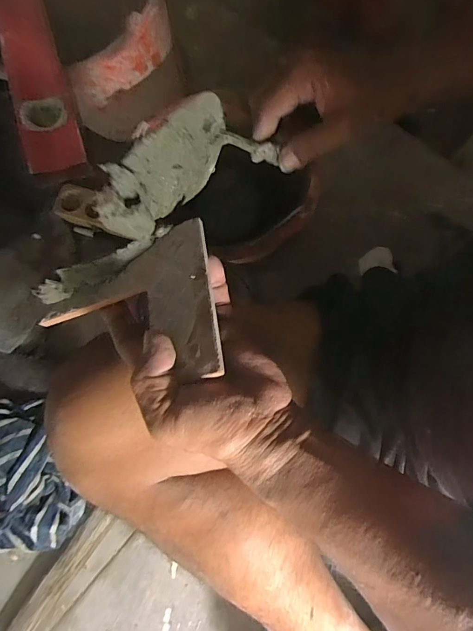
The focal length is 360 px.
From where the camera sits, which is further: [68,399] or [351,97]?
[68,399]

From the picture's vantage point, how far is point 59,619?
0.579 meters

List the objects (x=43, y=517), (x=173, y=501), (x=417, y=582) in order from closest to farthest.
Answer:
(x=417, y=582), (x=173, y=501), (x=43, y=517)

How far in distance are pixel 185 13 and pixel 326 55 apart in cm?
29.1

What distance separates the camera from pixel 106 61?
1.667 ft

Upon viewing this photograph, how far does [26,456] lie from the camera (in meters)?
0.570

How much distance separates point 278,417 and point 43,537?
17.83 inches

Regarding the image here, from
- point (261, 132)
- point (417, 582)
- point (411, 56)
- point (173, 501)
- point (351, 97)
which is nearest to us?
point (417, 582)

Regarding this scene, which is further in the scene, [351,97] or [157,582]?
[157,582]

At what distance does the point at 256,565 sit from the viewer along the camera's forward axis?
1.168 ft

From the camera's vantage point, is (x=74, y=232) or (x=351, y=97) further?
(x=74, y=232)

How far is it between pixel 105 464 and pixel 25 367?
1.208ft

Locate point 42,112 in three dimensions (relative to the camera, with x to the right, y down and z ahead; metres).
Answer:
(-0.204, -0.229, 0.447)

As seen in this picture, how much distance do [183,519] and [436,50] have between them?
90.7 centimetres

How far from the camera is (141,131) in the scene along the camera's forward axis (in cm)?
50.0

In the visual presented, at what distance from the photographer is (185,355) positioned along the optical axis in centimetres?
27.6

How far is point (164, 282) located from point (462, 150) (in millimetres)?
593

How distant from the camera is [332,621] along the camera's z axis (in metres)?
0.396

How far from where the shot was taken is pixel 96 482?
34.6 cm

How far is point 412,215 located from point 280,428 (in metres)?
0.465

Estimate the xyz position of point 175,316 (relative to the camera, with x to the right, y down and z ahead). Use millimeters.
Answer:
(-39, -2, 290)

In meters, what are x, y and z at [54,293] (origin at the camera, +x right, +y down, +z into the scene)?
(-0.137, -0.021, 0.329)

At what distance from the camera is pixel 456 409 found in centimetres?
30.1
